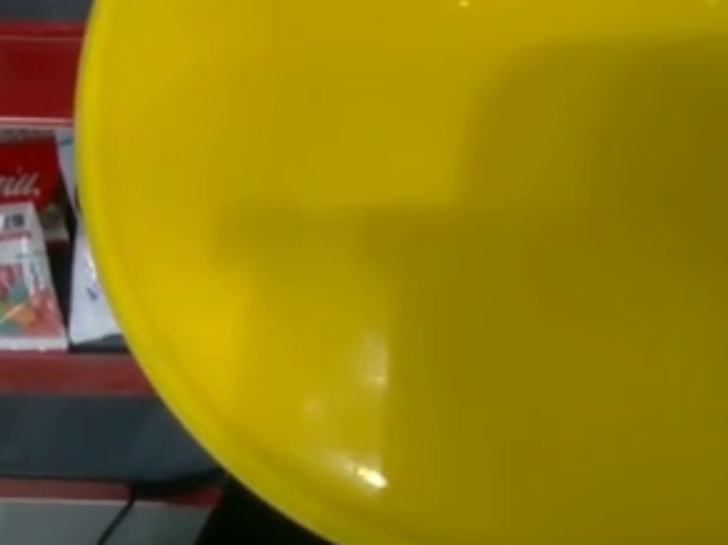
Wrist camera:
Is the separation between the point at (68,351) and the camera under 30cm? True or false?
false
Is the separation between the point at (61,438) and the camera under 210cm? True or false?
true
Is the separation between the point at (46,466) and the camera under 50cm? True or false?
false
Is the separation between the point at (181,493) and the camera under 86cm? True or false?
false
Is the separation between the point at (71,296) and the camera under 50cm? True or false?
false
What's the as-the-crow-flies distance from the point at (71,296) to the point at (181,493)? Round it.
roughly 48cm
